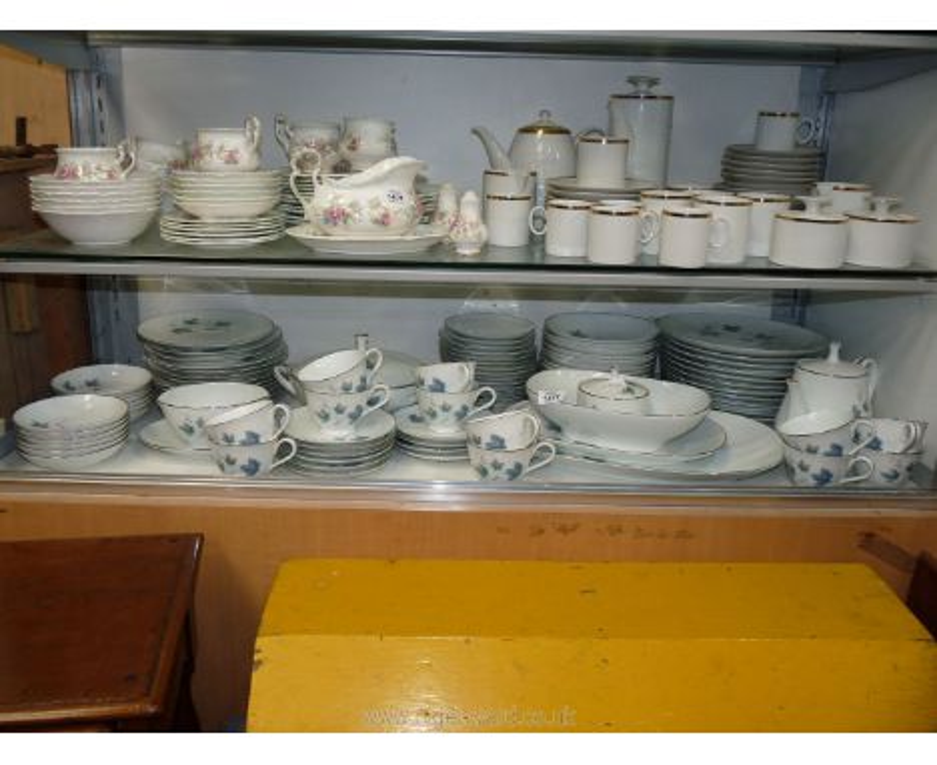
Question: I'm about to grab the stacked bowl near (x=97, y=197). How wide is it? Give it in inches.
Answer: 6.7 inches

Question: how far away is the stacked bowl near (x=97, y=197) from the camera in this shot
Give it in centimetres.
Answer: 178.0 centimetres

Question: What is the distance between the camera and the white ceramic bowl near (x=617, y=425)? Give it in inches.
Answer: 76.0 inches

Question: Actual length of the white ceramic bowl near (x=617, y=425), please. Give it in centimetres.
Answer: 25.2 centimetres

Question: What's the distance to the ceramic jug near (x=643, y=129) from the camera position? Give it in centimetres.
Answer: 202.8 centimetres

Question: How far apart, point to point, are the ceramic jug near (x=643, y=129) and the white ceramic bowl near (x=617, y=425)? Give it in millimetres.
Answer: 453 millimetres

